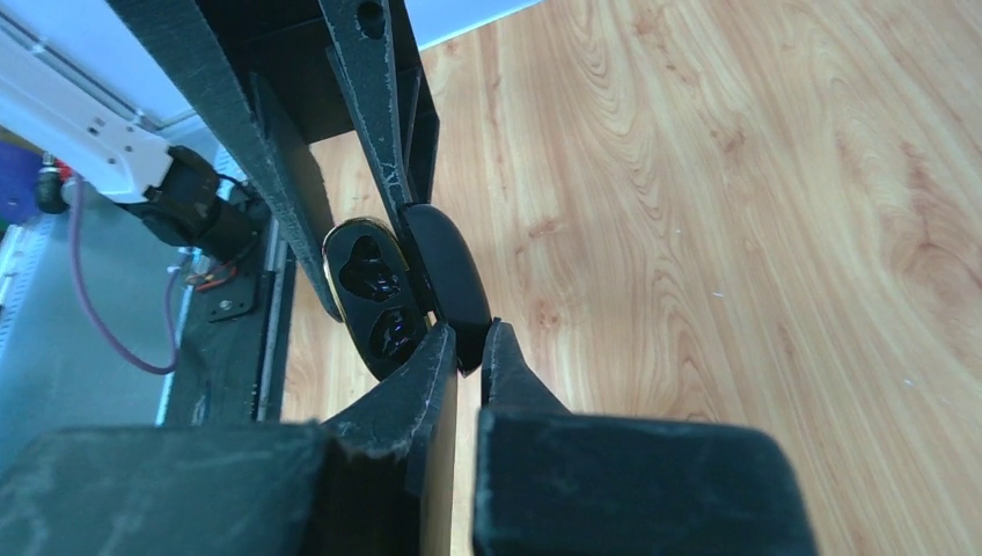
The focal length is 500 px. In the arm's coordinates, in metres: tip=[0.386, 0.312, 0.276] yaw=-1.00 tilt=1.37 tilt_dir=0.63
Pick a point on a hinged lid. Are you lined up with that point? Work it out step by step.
Hinged lid: at (446, 272)
Where the gripper would land if lowered straight down: (466, 335)
Gap right in the image ≈ 0.001 m
Gap up in the image ≈ 0.011 m
Image right, in the arm's axes = (cos(yaw), sin(yaw)) = (cos(-1.00), sin(-1.00)) = (0.540, -0.841)
Image up, in the arm's axes = (-sin(yaw), cos(yaw)) = (0.841, 0.540)
Move = gap right × image right + gap up × image up = 0.001 × (0.540, -0.841) + 0.011 × (0.841, 0.540) = (0.010, 0.005) m
Target = tip + move = (0.386, 0.312) + (0.010, 0.005) = (0.396, 0.317) m
Length of the move = √(0.010² + 0.005²) = 0.011 m
Lined up (within 0.02 m)? 0.011 < 0.02, so yes
